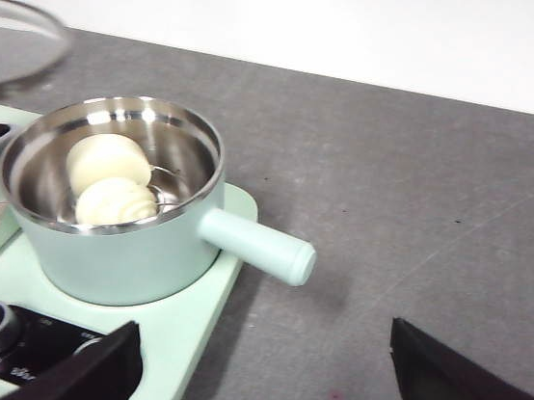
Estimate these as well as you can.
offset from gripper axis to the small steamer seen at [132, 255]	left by 9cm / down by 5cm
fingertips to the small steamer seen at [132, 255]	19cm
